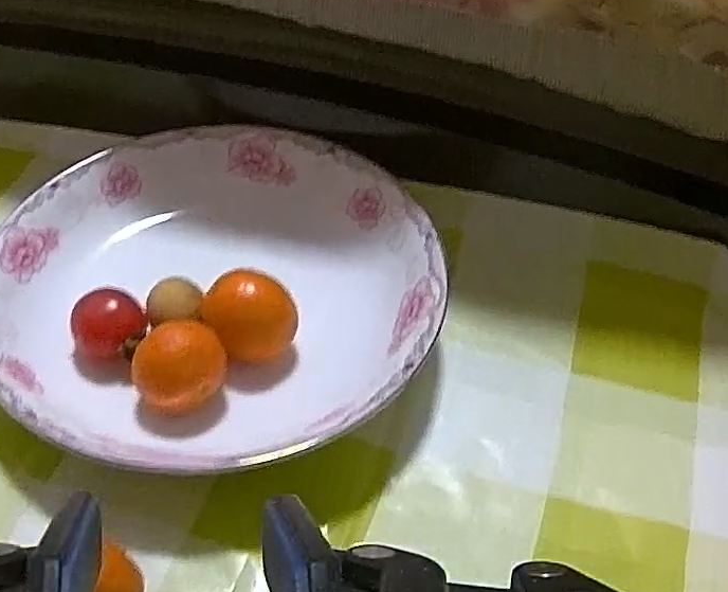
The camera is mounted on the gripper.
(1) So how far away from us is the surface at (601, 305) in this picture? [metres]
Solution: 0.326 m
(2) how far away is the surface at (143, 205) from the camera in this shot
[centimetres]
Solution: 34.5 cm
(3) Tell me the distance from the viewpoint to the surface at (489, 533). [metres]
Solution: 0.256 m
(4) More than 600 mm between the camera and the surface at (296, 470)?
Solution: no
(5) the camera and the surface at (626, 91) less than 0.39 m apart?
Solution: yes
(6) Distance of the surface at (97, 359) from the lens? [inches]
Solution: 11.4 in
